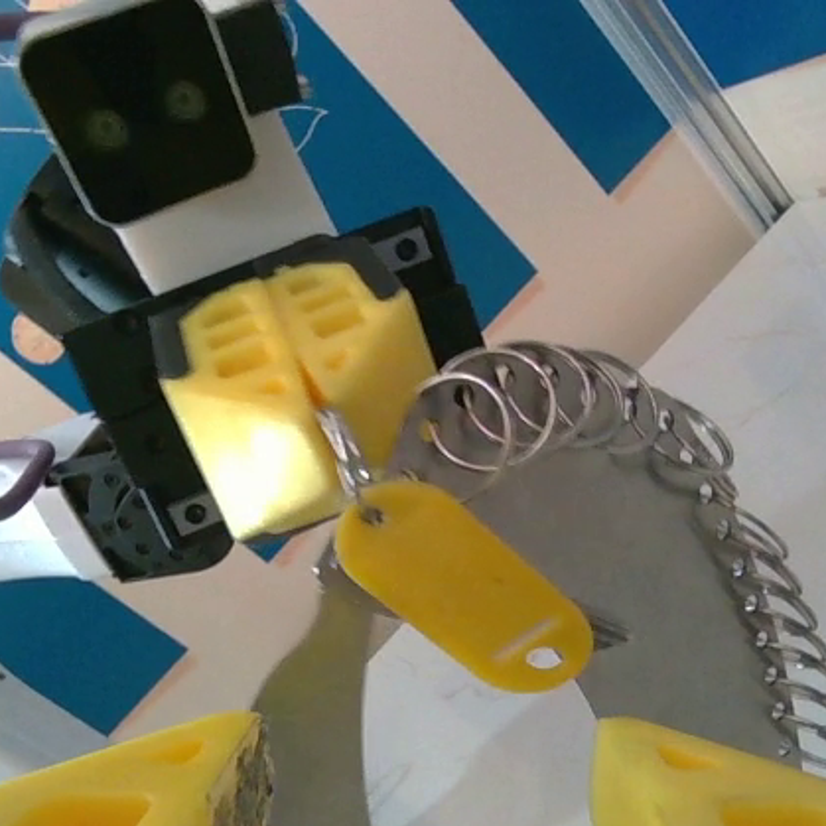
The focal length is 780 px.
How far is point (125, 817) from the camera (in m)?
0.071
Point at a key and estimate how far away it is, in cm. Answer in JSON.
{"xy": [466, 584], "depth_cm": 12.2}
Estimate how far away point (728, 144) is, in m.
0.802
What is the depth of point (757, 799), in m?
0.070
